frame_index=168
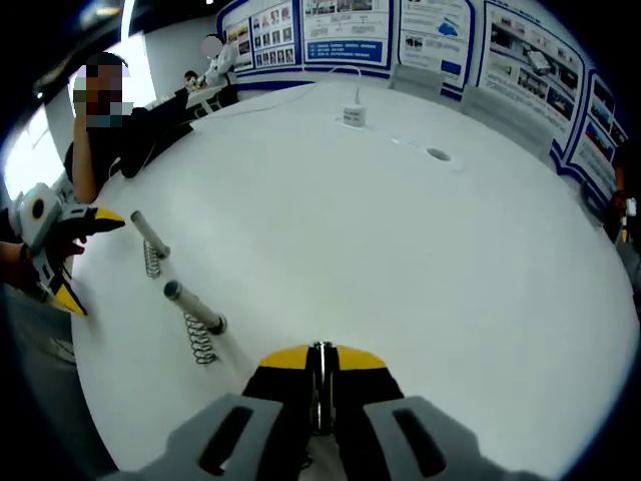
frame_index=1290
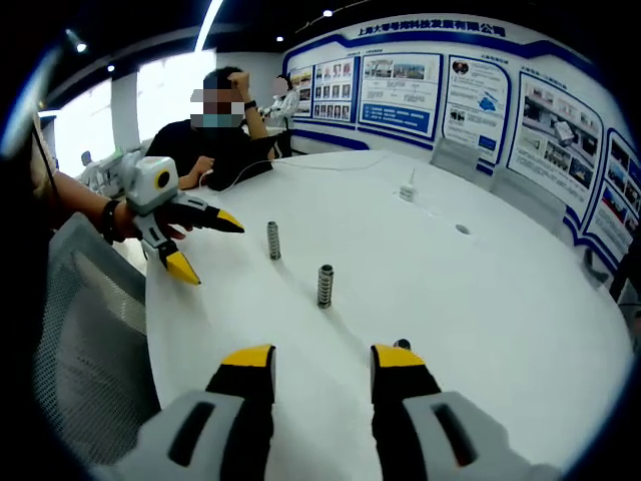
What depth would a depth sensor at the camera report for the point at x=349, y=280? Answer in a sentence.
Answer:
It's 27.6 centimetres away.
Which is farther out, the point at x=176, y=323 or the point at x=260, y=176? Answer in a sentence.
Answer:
The point at x=260, y=176 is the more distant one.
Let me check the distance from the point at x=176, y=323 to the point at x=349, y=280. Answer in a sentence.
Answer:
The distance is about 23.0 centimetres.
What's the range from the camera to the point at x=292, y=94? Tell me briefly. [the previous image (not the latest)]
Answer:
Maybe 58.3 centimetres.
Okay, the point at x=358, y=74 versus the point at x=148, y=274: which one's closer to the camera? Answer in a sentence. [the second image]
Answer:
The nearer one is the point at x=148, y=274.
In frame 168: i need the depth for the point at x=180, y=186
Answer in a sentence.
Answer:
I'd say 25.0 centimetres.
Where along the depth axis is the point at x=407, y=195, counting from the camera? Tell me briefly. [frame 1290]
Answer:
Around 48.9 centimetres.
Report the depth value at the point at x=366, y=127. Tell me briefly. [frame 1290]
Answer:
Maybe 253.7 centimetres.
